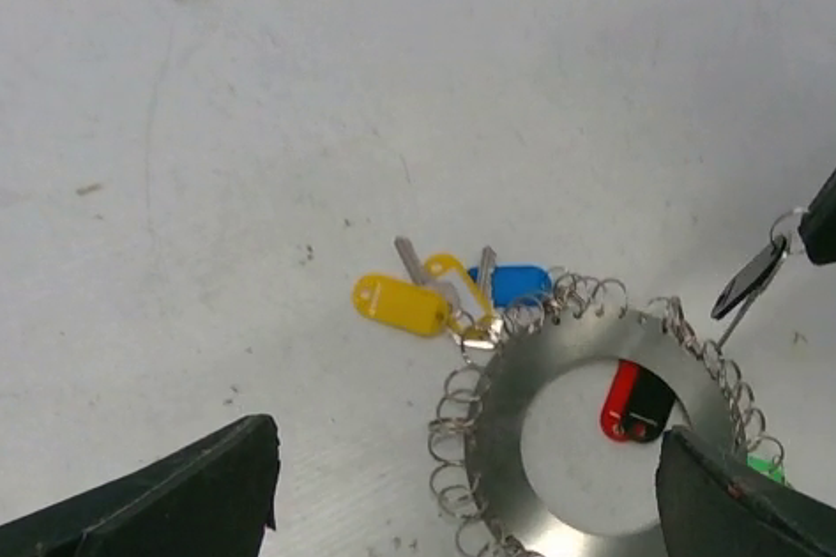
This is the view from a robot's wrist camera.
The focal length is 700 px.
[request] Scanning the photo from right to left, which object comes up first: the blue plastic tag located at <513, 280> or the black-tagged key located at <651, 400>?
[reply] The black-tagged key.
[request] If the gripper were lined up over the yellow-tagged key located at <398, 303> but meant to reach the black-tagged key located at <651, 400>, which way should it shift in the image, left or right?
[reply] Right.
